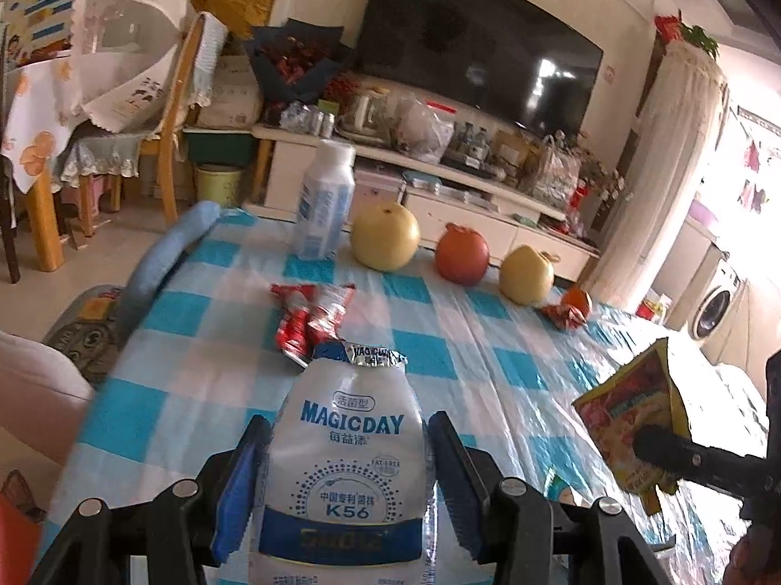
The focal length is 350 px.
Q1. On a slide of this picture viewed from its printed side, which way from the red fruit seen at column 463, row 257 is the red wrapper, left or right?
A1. Left.

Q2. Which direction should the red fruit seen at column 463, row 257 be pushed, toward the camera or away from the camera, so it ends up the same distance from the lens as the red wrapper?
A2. Toward the camera.

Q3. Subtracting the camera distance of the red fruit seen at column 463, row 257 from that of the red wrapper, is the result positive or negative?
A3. Negative.

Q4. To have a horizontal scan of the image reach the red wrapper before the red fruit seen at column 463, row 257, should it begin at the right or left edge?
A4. Left.

